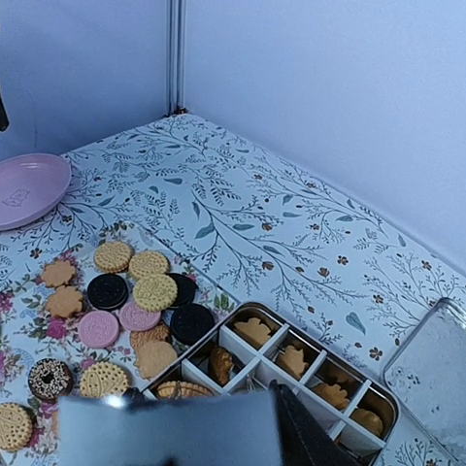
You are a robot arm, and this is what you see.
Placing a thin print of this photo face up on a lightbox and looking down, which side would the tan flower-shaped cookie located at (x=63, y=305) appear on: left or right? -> left
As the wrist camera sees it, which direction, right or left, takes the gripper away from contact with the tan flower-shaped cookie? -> right
